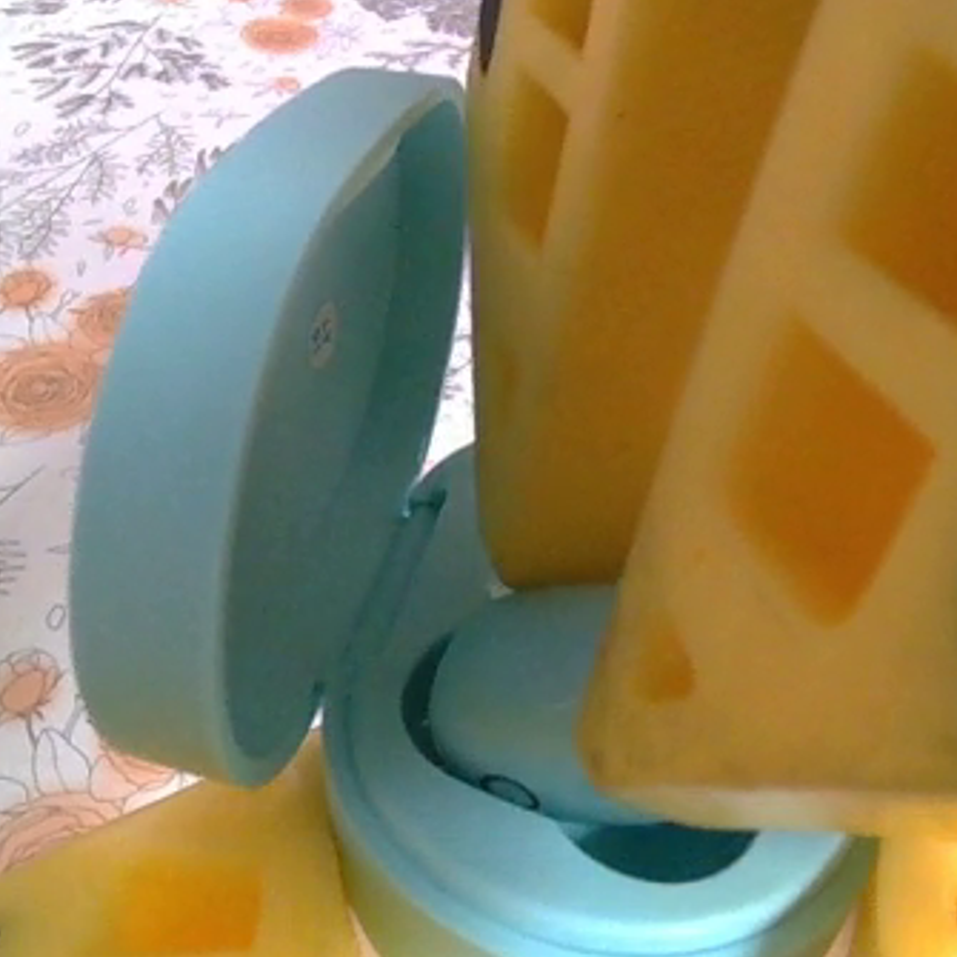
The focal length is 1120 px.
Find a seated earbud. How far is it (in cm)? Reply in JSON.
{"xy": [509, 681], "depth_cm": 7.3}
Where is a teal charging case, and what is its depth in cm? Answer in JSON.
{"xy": [281, 309], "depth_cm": 5.9}
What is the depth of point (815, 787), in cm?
4.1
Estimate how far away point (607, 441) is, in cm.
7.1
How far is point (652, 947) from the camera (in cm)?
6.9
